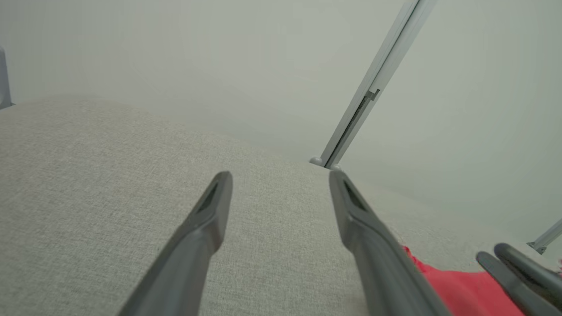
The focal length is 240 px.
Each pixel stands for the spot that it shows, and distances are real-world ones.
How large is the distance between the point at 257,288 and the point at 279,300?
1.9 centimetres

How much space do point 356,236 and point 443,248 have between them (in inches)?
14.73

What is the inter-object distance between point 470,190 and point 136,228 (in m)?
1.001

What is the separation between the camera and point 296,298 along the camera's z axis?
193mm

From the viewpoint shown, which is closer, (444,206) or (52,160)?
(52,160)

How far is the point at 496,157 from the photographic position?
759 mm

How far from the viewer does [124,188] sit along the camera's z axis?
0.740ft

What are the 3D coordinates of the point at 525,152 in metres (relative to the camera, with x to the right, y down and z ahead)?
(0.814, -0.020, 0.751)

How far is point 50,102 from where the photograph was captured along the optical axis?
302mm

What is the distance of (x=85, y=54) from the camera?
596 mm

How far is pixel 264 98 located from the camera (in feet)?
2.193

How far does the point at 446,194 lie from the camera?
82.5 cm

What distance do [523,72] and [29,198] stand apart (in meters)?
1.036

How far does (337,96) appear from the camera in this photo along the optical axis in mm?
674

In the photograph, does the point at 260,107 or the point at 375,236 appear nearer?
the point at 375,236

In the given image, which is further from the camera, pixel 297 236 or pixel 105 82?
pixel 105 82

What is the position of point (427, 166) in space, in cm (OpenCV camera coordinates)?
(48.2, 2.7, 77.5)
